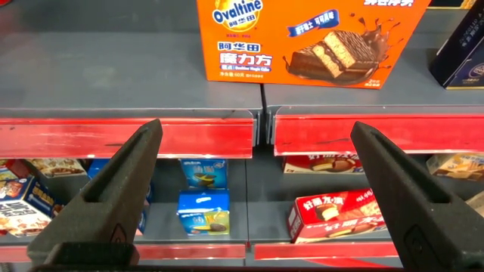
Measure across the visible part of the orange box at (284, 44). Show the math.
Real span ≈ 17.1 cm
Edges: (202, 44), (406, 44)
Span in pixels = 406 - 202 = 204 px
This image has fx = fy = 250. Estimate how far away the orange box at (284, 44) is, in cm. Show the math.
Distance = focal length · real span / span in pixels = 250 · 17.1 / 204 = 21.0 cm
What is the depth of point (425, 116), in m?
0.224
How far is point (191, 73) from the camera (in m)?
0.260
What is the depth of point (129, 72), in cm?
26.3
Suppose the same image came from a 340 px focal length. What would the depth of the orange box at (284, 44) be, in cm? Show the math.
Distance = focal length · real span / span in pixels = 340 · 17.1 / 204 = 28.5 cm
